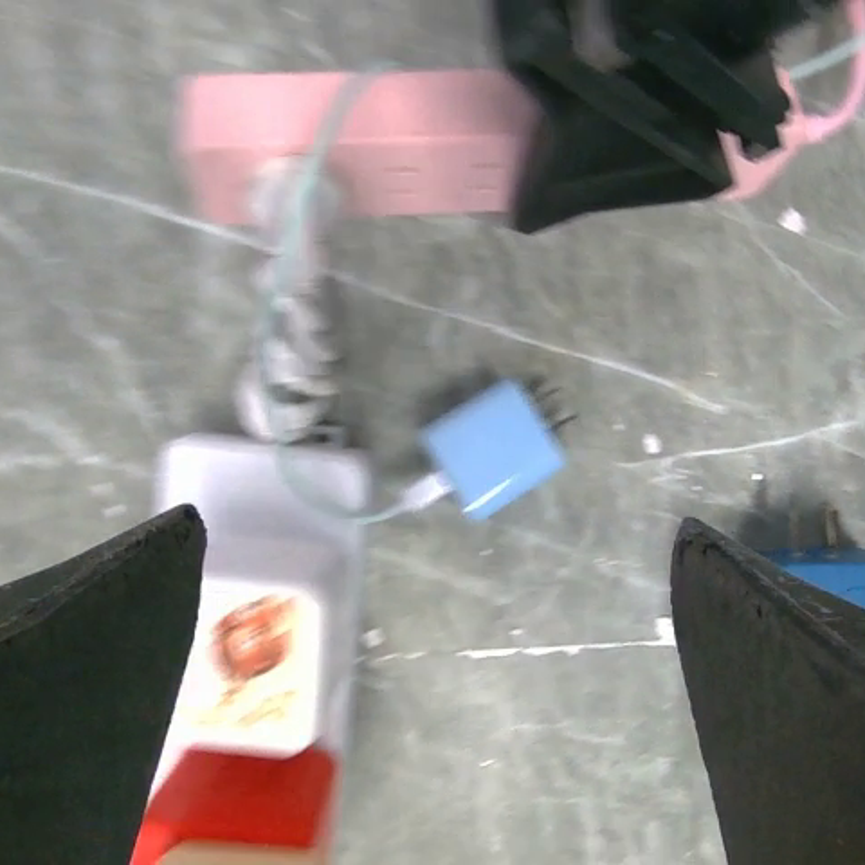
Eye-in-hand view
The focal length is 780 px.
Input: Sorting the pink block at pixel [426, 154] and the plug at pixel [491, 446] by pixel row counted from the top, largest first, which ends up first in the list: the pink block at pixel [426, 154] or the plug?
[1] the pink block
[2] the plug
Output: 2
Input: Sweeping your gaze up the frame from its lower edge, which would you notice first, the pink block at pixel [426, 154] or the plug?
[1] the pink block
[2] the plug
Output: 2
